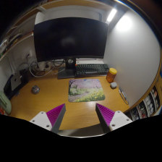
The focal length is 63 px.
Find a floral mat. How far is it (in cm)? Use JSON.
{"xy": [88, 89], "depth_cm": 47.9}
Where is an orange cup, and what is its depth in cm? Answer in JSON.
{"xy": [111, 74], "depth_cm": 51.1}
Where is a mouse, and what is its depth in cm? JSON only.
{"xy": [113, 85], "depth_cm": 49.6}
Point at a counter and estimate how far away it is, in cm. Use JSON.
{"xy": [50, 101], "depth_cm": 38.4}
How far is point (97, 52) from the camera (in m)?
0.459
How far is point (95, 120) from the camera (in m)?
0.320
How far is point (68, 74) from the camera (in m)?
0.580
